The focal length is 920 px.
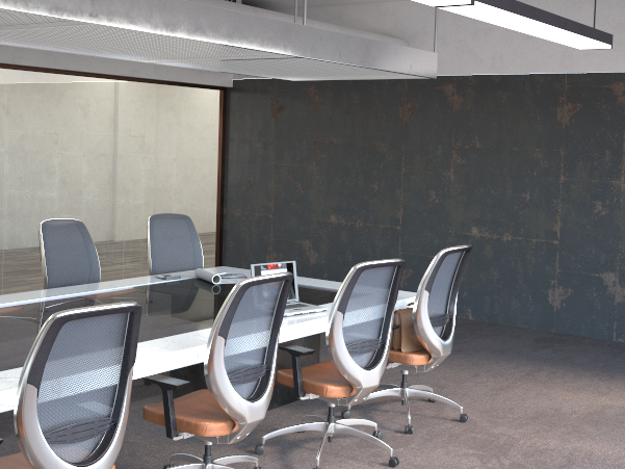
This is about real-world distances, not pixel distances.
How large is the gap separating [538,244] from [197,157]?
4.30 m

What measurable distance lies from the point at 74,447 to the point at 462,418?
123 inches

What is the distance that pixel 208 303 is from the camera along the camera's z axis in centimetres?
585

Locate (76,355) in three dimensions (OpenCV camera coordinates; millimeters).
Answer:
(-879, 448, 3476)

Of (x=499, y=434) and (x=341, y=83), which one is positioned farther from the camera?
(x=341, y=83)

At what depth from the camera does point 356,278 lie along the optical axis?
4.89 m

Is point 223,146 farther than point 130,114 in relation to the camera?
Yes

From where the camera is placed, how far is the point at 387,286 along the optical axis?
5.19 m

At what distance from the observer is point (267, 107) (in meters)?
11.1

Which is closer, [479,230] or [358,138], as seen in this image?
[479,230]

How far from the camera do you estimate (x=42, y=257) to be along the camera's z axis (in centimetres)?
649

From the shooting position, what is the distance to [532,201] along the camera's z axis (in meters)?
9.14

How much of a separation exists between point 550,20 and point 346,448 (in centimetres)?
271

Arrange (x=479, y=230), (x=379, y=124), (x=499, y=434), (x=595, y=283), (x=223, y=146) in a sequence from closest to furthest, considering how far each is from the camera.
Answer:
(x=499, y=434), (x=595, y=283), (x=479, y=230), (x=379, y=124), (x=223, y=146)

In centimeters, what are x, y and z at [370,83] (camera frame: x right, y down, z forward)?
(65, -168, 1019)

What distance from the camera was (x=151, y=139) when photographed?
10544 mm

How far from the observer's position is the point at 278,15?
8047 millimetres

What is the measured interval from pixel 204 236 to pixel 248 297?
7.14m

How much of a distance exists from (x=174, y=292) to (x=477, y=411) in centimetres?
220

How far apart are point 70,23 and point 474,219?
5.96 meters

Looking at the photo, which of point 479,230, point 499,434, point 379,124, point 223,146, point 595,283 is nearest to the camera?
point 499,434

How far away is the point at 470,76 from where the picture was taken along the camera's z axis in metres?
9.46

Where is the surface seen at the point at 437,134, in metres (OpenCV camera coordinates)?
(1.33, -1.06, 9.74)
